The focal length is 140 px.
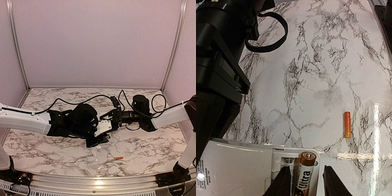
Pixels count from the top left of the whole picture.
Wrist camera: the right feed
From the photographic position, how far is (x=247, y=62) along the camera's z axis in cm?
33.9

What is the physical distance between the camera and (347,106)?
0.746 ft

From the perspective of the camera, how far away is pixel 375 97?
21.9 centimetres

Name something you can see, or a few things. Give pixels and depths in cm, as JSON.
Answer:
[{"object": "gold battery", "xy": [304, 175], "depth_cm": 7.9}, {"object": "tabletop", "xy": [315, 61], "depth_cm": 28.4}]

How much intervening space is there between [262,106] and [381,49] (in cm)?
28.9

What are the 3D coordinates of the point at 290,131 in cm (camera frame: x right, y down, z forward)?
(-0.7, 5.8, 23.8)

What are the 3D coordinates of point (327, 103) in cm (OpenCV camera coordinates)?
(6.0, 0.9, 24.0)

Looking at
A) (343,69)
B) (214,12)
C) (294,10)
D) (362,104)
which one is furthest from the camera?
(294,10)

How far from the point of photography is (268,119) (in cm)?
25.8

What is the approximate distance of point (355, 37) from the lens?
11.25 inches

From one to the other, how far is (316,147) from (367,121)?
0.319 ft

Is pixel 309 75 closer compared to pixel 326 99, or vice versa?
pixel 326 99

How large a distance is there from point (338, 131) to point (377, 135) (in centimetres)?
6.9

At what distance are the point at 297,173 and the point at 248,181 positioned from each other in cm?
3.5

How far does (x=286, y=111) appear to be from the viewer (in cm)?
25.5

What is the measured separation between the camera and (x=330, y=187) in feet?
0.210

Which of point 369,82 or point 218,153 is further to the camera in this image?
point 369,82

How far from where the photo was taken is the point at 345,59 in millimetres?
268
